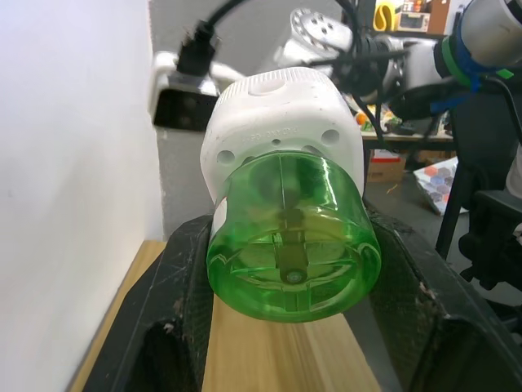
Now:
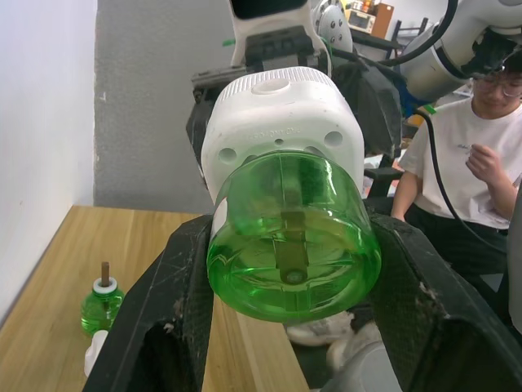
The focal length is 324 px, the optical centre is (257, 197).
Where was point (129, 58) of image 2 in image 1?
hidden
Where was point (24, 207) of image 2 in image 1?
[98, 246]
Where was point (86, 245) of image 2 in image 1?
hidden
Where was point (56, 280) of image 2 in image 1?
hidden
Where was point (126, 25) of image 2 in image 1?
hidden
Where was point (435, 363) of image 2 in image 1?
on the gripper
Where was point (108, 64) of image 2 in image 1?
hidden
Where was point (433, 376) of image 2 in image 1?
on the gripper
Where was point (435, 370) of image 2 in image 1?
on the gripper
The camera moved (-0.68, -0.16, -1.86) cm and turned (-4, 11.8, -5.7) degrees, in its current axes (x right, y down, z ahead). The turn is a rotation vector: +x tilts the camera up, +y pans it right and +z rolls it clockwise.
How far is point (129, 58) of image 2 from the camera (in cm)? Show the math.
Same point in image 1: hidden, so can't triangulate
Depth ≈ 55.3 cm
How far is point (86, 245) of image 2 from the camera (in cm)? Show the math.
Same point in image 1: hidden, so can't triangulate
Depth ≈ 44.2 cm
